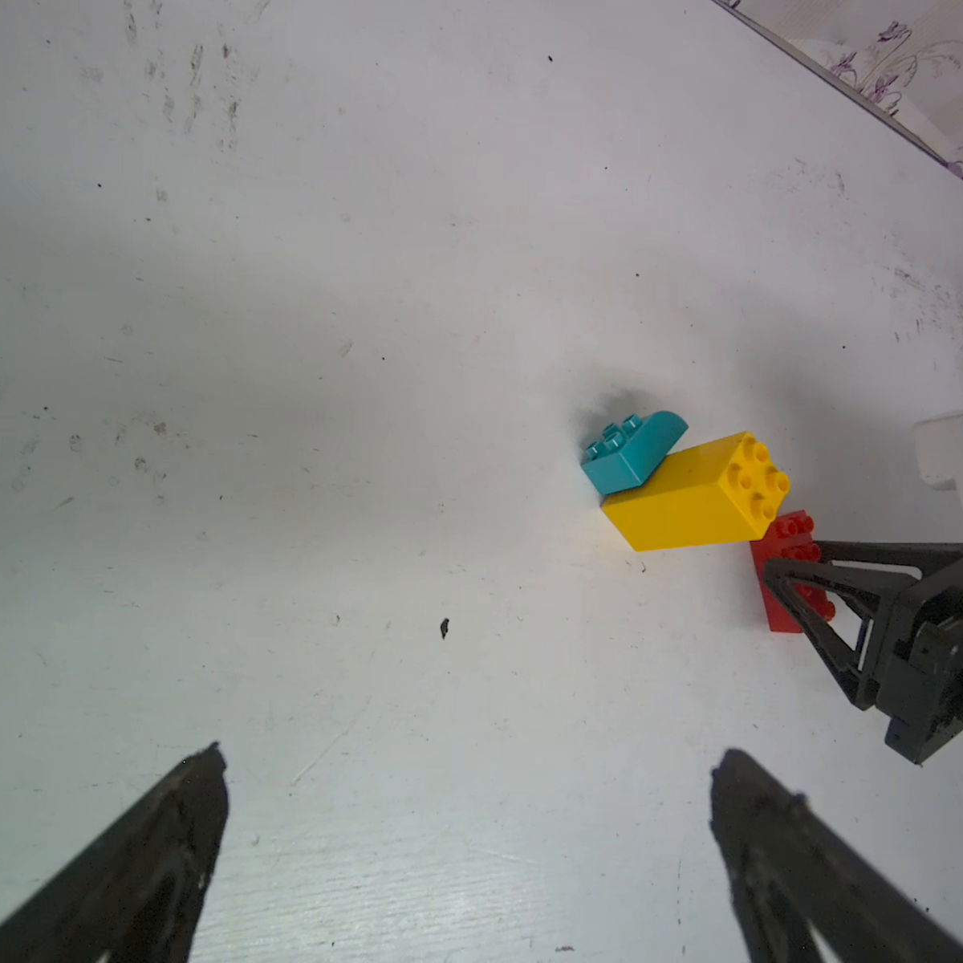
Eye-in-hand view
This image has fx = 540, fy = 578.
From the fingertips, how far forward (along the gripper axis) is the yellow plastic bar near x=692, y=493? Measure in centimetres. 14.5 centimetres
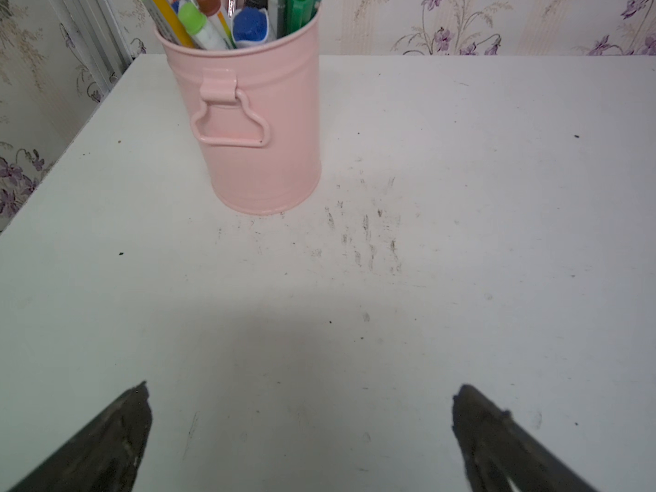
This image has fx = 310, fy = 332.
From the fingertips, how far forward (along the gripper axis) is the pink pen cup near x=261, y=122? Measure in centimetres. 11.6 centimetres
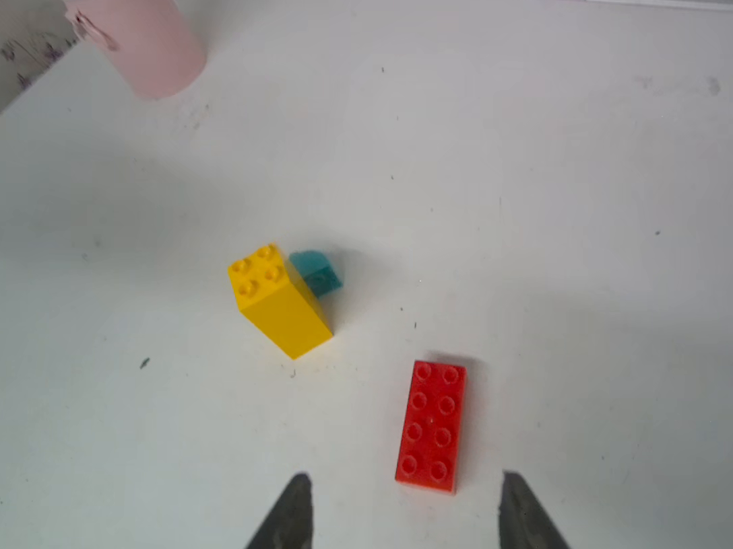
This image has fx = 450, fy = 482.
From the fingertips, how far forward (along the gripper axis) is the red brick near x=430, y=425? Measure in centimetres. 12.8 centimetres
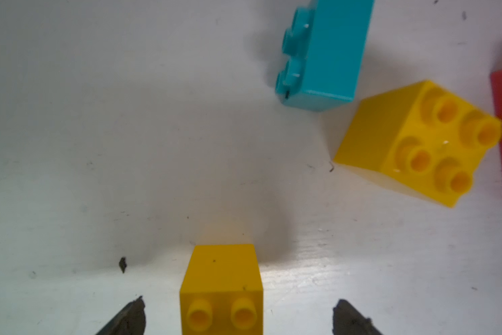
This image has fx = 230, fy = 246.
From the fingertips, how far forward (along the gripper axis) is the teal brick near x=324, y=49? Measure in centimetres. 2.8 centimetres
